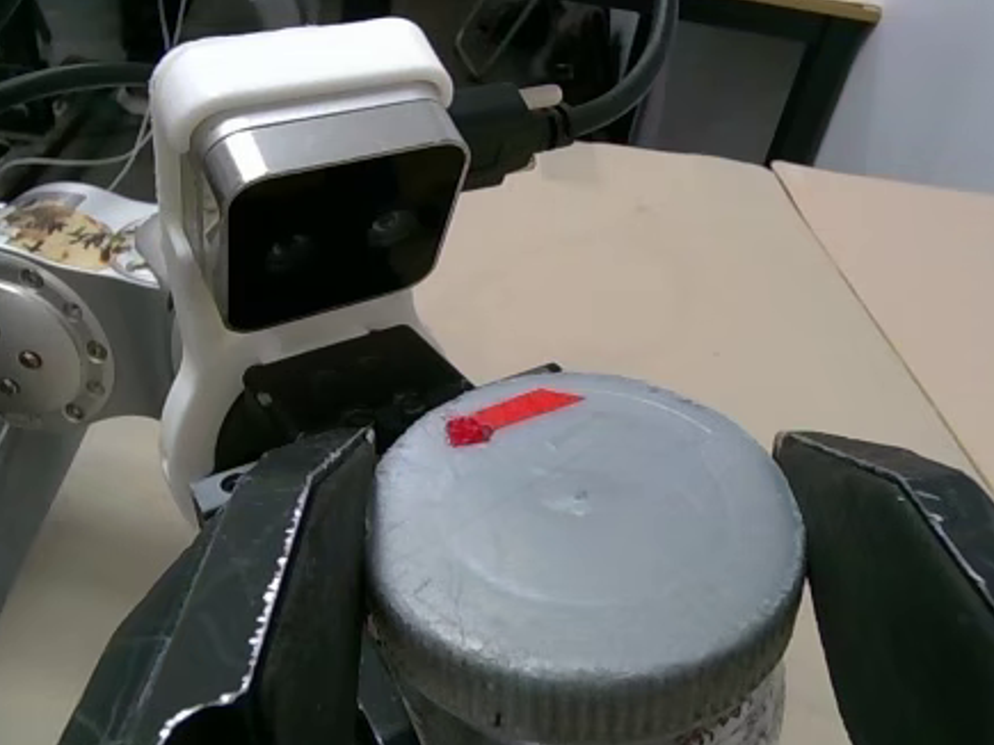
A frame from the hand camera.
the depth at the lid?
[A] 17.3 centimetres [B] 9.1 centimetres
Answer: B
For a two-finger grasp, how wide is the lid?
[A] 2.8 centimetres [B] 4.3 centimetres
Answer: B
